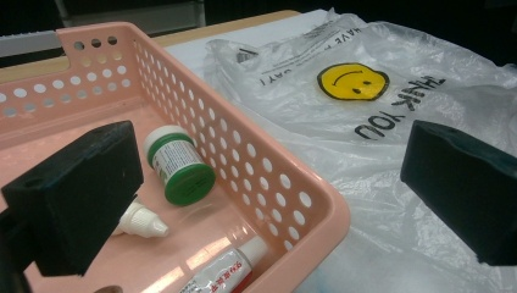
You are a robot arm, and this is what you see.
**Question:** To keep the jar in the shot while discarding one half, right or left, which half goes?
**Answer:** right

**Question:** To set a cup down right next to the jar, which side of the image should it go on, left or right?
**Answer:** left

